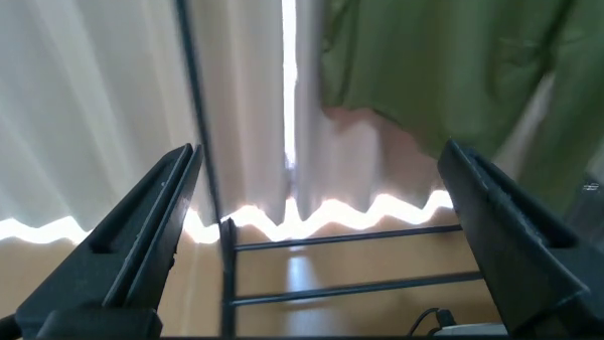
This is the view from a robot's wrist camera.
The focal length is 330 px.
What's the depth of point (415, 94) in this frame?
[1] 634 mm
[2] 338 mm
1
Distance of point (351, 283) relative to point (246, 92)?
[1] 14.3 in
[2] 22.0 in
2
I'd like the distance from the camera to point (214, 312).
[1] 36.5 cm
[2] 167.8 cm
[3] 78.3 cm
3
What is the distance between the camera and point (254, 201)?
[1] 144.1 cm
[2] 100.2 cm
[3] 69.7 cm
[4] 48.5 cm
2
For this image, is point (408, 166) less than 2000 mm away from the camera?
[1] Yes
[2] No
1
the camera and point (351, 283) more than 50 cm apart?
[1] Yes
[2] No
1
